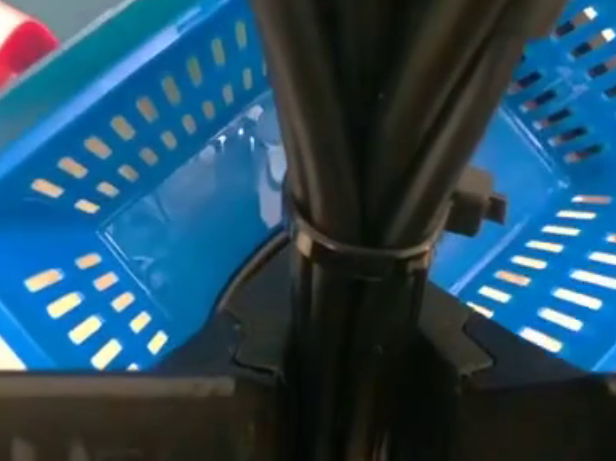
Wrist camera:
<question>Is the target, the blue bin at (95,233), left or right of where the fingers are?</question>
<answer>left</answer>
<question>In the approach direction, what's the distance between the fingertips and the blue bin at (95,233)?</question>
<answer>approx. 1.5 in</answer>
